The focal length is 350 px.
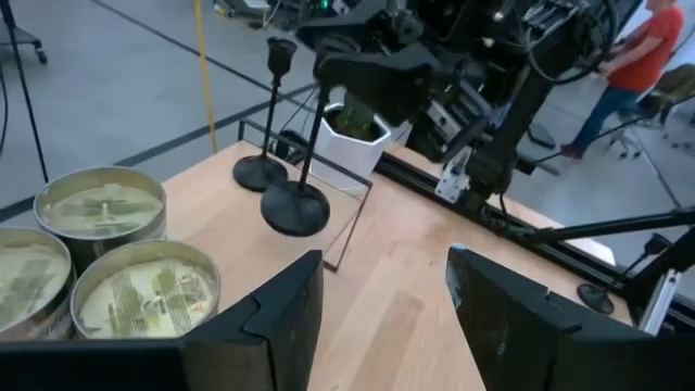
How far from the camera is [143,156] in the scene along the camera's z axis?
6.474ft

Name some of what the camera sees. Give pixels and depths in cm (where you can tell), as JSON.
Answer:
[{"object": "black candle stick holder", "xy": [295, 204], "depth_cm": 34.3}, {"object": "person", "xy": [641, 54]}]

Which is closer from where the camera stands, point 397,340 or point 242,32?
point 397,340

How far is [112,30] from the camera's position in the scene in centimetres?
314.4

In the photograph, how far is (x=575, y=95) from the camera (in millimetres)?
4725

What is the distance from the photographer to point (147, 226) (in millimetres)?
238

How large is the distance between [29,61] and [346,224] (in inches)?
122.07

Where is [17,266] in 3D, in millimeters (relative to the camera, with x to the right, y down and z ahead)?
(-185, 37, 194)

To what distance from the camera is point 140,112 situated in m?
2.300

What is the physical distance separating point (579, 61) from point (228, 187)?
54.0cm

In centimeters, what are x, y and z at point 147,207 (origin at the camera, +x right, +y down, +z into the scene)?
(-15.8, 0.7, 27.2)

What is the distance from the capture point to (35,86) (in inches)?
86.44

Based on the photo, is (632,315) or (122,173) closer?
(122,173)

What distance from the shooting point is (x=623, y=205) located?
3.152 meters

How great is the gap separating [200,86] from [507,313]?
3.133 metres

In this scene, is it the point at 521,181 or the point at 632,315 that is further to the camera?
the point at 521,181

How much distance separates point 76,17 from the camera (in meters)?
3.131

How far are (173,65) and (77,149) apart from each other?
4.443ft
